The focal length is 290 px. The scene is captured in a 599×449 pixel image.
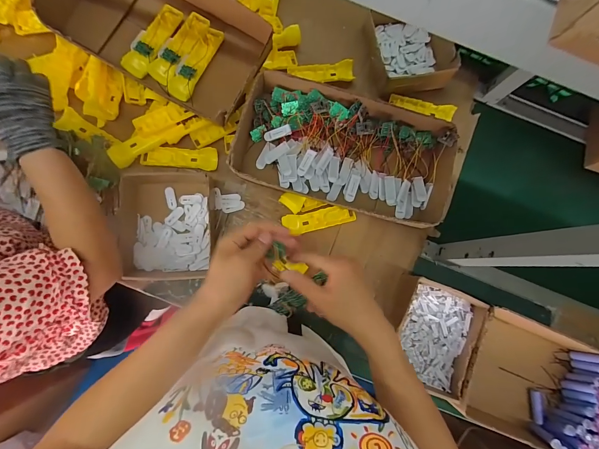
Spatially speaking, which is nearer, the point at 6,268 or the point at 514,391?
the point at 6,268

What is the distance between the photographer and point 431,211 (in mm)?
578

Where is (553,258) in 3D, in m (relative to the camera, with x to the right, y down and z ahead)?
(0.341, 0.046, 0.391)

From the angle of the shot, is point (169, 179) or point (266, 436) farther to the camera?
point (169, 179)

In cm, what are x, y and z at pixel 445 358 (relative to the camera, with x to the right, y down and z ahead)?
(30.8, 28.1, 61.1)

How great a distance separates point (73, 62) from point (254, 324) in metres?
0.658

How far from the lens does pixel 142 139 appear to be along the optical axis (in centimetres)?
59.0

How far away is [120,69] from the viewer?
22.46 inches

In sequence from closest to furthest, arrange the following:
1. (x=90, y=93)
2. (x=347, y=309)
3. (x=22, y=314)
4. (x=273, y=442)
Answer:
(x=273, y=442), (x=347, y=309), (x=22, y=314), (x=90, y=93)

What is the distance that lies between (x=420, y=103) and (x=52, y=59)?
79.8cm

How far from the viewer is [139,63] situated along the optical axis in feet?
1.871

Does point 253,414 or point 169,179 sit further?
point 169,179

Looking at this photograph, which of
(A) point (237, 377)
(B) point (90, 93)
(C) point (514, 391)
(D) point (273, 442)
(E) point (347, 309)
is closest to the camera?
(D) point (273, 442)

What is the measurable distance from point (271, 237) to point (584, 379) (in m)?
0.713

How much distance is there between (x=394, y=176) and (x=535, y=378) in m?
0.536

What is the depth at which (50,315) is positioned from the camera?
0.393 m

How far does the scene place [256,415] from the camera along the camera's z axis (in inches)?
8.24

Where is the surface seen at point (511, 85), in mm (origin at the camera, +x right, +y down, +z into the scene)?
(480, -315, 652)

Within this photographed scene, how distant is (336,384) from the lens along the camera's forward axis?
26.6cm

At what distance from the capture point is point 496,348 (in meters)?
0.680

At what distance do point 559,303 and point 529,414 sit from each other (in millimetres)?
244

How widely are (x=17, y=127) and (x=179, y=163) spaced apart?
0.260 metres

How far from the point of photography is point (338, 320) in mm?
335
